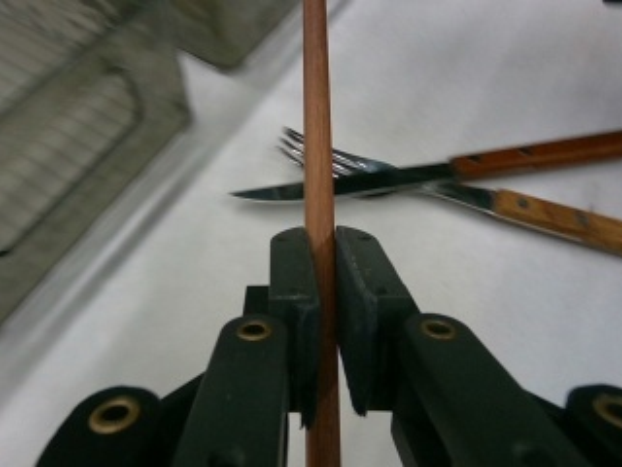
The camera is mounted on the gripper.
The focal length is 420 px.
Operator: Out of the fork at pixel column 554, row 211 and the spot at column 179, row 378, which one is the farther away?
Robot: The fork at pixel column 554, row 211, I'd say.
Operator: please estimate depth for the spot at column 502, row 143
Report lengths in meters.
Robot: It's about 0.23 m away.
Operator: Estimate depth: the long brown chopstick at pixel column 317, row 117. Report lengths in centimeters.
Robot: I'd say 9 cm.
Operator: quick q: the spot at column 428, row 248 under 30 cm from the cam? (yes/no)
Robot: Yes
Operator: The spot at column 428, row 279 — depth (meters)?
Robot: Around 0.19 m.
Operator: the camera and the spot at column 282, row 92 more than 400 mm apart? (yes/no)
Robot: No
